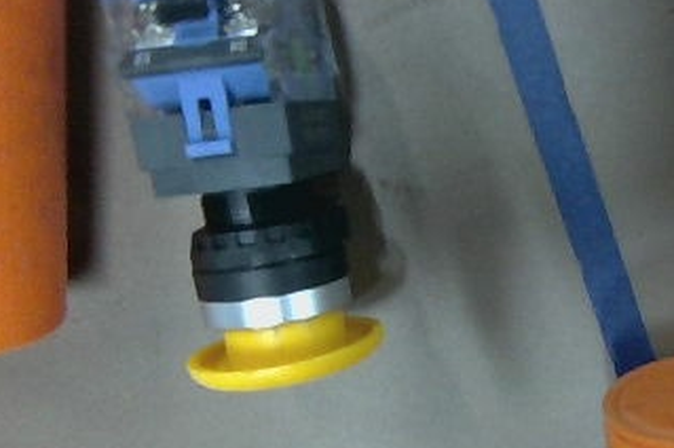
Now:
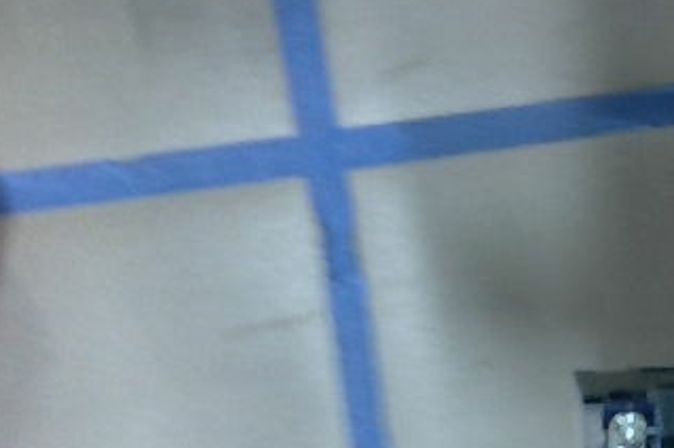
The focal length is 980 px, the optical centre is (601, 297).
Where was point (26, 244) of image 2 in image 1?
out of view
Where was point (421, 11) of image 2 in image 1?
out of view
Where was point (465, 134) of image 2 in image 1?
out of view
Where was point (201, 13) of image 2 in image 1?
out of view
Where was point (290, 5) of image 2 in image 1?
out of view
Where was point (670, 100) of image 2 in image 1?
out of view
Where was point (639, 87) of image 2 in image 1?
out of view
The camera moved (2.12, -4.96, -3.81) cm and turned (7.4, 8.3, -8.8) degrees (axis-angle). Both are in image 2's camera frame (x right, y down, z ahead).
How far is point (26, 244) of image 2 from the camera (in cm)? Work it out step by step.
Same point in image 1: out of view, so can't triangulate
Estimated depth ~ 23.3 cm
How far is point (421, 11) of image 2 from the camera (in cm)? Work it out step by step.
Same point in image 1: out of view, so can't triangulate
Estimated depth ~ 23.0 cm
